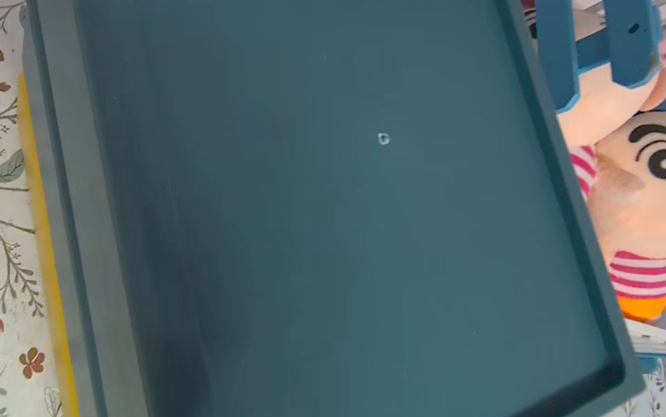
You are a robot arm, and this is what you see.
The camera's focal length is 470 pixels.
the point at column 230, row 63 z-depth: 5 inches
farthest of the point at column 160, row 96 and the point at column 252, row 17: the point at column 252, row 17
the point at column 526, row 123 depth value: 9 inches
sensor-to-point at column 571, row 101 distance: 14 inches
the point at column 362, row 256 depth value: 6 inches
